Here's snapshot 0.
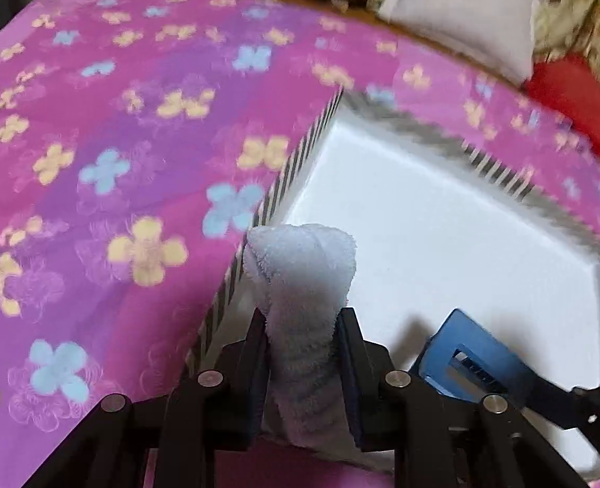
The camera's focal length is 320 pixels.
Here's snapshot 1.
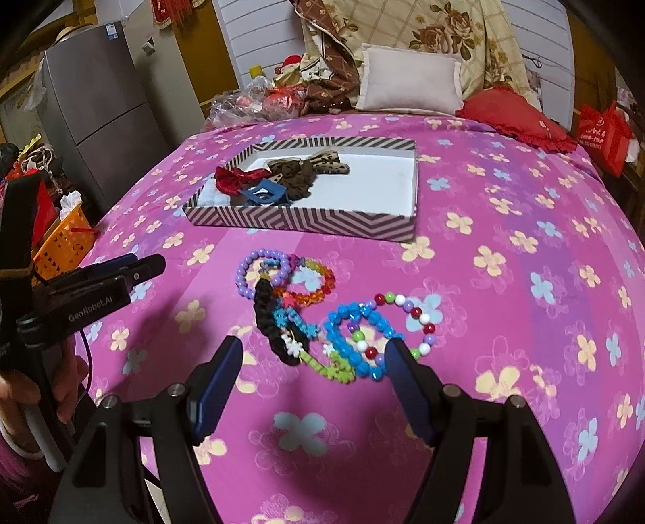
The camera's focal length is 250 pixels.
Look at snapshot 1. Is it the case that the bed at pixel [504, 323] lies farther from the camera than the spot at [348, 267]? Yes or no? no
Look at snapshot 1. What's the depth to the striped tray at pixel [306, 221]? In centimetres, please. From where the picture was taken, the striped tray at pixel [306, 221] is about 27.4 centimetres away.
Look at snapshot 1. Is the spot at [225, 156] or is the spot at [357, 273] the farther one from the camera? Depth comparison of the spot at [225, 156] and the spot at [357, 273]: the farther is the spot at [225, 156].
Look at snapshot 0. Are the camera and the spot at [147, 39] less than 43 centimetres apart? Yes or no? yes
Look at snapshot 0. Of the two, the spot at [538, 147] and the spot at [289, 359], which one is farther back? Ranking the spot at [538, 147] and the spot at [289, 359] by depth, the farther comes out as the spot at [538, 147].
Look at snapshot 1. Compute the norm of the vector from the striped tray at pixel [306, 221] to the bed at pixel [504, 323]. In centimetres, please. The distance from the striped tray at pixel [306, 221] to the bed at pixel [504, 323] is 23.0 centimetres.
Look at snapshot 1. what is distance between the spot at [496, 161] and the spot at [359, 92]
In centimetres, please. The real-world distance between the spot at [496, 161] and the spot at [359, 92] is approximately 67.1 centimetres.
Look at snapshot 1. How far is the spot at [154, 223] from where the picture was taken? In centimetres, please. Along the camera's viewing axis, the spot at [154, 223] is 41.7 centimetres out.
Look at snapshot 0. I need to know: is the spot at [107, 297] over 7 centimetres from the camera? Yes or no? yes
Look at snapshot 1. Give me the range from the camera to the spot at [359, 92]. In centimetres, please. The picture puts the spot at [359, 92] at a depth of 76.0 centimetres.
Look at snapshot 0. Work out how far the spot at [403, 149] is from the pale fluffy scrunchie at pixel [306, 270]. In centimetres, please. The estimated distance from the pale fluffy scrunchie at pixel [306, 270] to the spot at [403, 149] is 18.1 centimetres.
